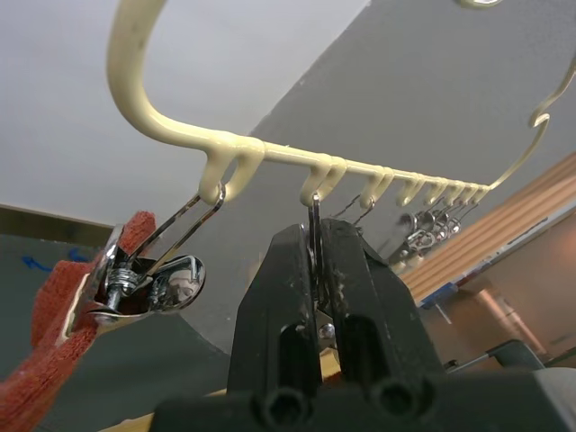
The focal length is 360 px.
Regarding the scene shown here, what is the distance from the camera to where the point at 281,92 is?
1028mm

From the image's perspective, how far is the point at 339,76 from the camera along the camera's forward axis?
33.87 inches

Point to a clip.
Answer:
[315, 211]

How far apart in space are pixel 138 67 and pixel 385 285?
6.5cm

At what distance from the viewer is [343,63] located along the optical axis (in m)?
0.858

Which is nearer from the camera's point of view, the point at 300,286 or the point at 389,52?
the point at 300,286

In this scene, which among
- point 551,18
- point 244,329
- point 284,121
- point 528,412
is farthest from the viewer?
point 284,121

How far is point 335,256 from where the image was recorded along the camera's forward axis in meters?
0.078

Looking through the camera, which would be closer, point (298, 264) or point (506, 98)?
point (298, 264)

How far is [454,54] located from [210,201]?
79.4 cm

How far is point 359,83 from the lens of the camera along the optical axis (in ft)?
2.733

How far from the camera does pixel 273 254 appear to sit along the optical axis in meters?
0.086

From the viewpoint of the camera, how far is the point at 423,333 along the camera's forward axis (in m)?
0.063

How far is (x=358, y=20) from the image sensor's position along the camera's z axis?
2.769 ft

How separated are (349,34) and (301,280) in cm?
91.2

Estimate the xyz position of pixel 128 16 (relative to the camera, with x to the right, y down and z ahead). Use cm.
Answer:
(-2.9, -3.5, 6.2)

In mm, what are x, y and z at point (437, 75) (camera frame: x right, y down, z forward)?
(308, -294, 744)

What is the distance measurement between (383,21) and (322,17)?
0.150m
